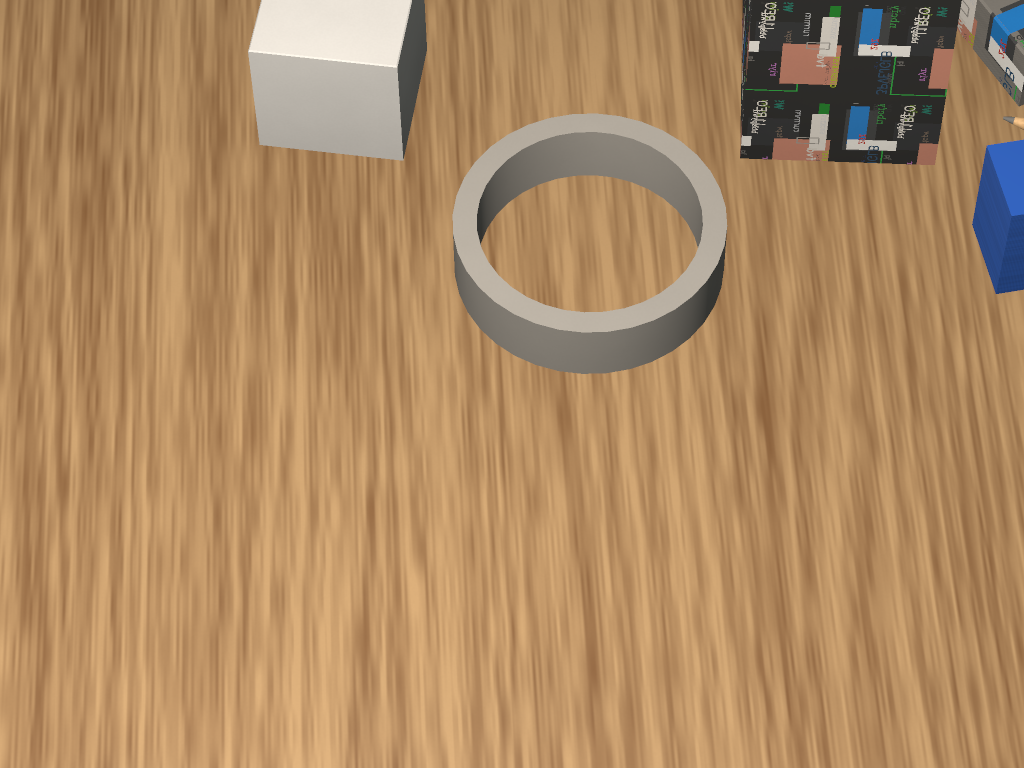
Along the viewing direction, how far away is the cube at (338, 74)? In m, please. -> 1.052 m
Give me the range from the camera to the spot at pixel (601, 549). In m, please. -> 0.997 m
Tell me the distance from the camera to the spot at pixel (333, 64). In m, please. -> 1.048 m
Guess how far the spot at pixel (279, 142) is from the lens. In m, please. -> 1.088 m
Estimate the camera's range to the spot at pixel (574, 579). In m, please. -> 0.990 m
